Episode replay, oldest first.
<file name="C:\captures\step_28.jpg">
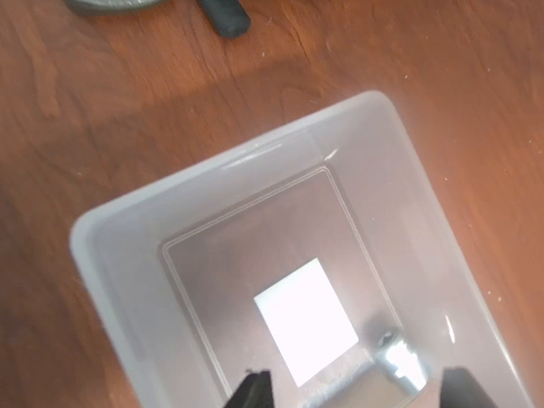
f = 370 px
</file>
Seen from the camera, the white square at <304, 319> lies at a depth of 194 millimeters.
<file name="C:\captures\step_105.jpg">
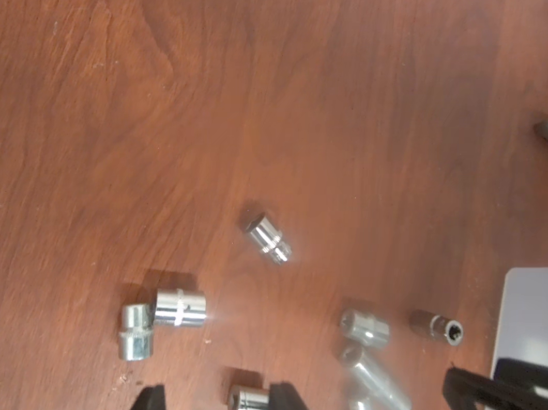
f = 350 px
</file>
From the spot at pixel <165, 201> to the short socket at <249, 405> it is 109 millimeters.
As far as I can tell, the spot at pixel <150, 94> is 177 millimeters from the camera.
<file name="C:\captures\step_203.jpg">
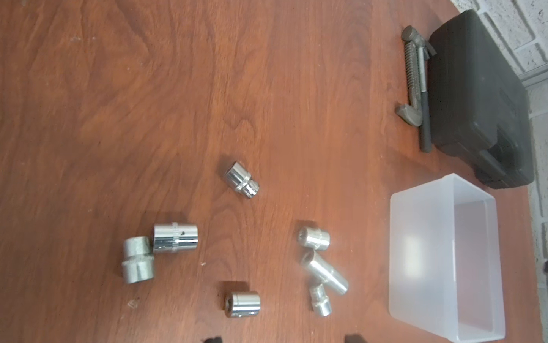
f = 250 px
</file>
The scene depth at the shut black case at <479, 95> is 329 millimeters.
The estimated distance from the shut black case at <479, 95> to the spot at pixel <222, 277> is 378 millimeters.
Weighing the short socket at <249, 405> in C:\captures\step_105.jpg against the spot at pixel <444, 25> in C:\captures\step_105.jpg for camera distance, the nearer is the short socket at <249, 405> in C:\captures\step_105.jpg.
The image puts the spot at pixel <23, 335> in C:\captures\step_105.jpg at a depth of 147 millimeters.
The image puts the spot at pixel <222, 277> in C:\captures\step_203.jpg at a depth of 176 millimeters.
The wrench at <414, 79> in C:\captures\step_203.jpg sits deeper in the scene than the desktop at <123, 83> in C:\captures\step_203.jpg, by 191 millimeters.
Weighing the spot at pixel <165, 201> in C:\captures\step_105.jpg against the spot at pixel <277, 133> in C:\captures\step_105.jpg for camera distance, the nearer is the spot at pixel <165, 201> in C:\captures\step_105.jpg.
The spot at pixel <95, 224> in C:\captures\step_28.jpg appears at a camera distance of 122 millimeters.
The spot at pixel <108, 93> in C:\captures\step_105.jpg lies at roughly 168 millimeters from the camera.
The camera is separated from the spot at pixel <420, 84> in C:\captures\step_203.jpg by 365 millimeters.
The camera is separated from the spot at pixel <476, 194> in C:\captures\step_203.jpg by 272 millimeters.
